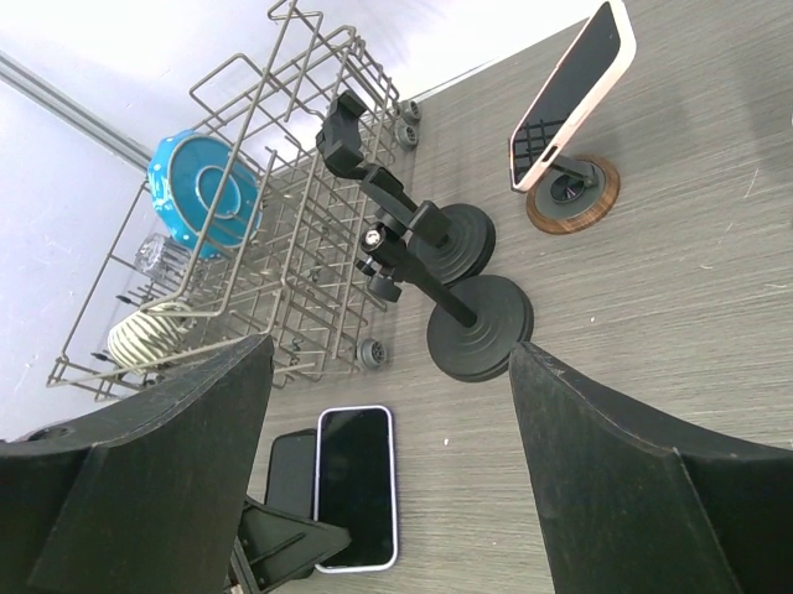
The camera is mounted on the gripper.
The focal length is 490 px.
After mirroring the image left-to-right, is the pink-cased phone located at x=626, y=55 on the right or left side?
[a] right
[b] left
[b] left

Reading this photo left to right like a line of text, which comes first, the pink-cased phone located at x=626, y=55 or the black phone located at x=356, y=475?
[a] the pink-cased phone
[b] the black phone
[b] the black phone

Using top-left origin pixel coordinates, which of the pink-cased phone located at x=626, y=55 or the black phone located at x=356, y=475 has the minimum vertical coordinate?
[a] the pink-cased phone
[b] the black phone
[a] the pink-cased phone

At a constant speed, which of the black phone located at x=356, y=475 or the pink-cased phone located at x=626, y=55 would the camera reach sooner if heading straight for it?
[a] the pink-cased phone
[b] the black phone
[a] the pink-cased phone

